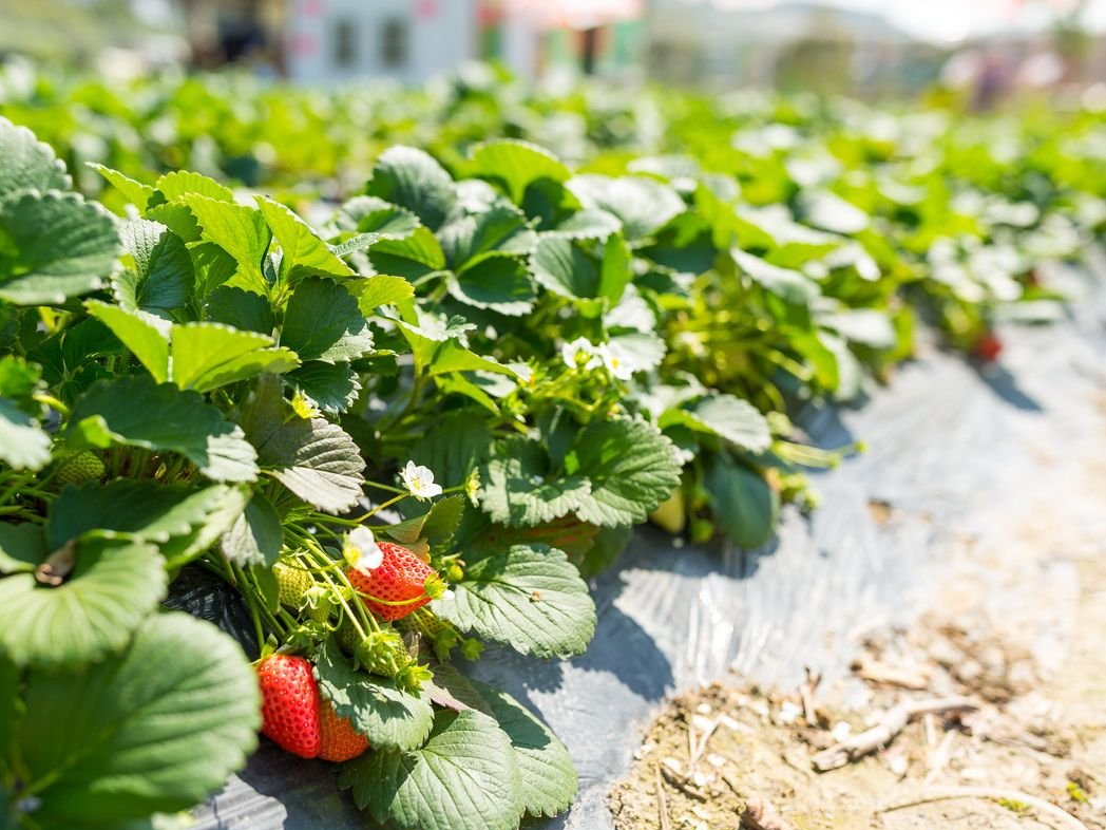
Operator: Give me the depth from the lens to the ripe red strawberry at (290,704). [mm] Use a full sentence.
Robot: From the lens, the ripe red strawberry at (290,704) is about 462mm away.
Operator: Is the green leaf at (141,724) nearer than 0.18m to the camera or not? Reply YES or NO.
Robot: NO
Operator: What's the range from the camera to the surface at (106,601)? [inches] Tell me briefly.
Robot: The depth of the surface at (106,601) is 15in.
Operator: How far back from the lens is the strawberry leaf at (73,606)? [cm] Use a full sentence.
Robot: From where the picture was taken, the strawberry leaf at (73,606) is about 38cm away.
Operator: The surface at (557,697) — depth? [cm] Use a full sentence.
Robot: In this image, the depth of the surface at (557,697) is roughly 58cm.
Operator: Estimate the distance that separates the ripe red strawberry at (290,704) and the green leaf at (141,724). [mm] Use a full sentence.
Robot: The green leaf at (141,724) lies at a distance from the ripe red strawberry at (290,704) of about 91mm.
